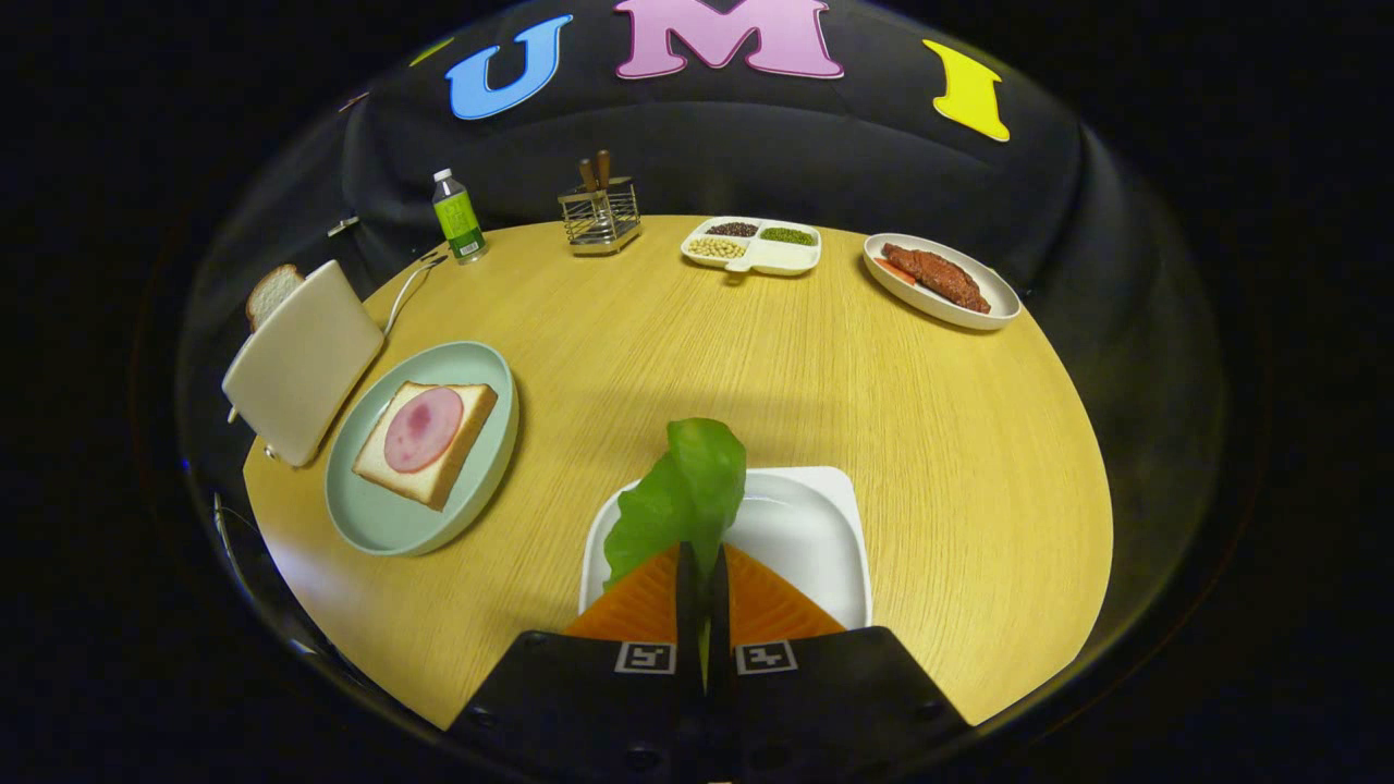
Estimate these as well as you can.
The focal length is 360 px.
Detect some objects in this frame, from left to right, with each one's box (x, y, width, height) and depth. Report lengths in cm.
1. bread slice: [352, 381, 146, 130]; 17.2 cm
2. pink ham slice: [384, 387, 80, 87]; 19.7 cm
3. green labeled bottle: [432, 169, 55, 95]; 37.1 cm
4. metal wire utensil holder: [558, 176, 83, 79]; 37.7 cm
5. white divided tray: [682, 217, 140, 58]; 36.0 cm
6. brown cooked meat: [882, 243, 108, 71]; 30.5 cm

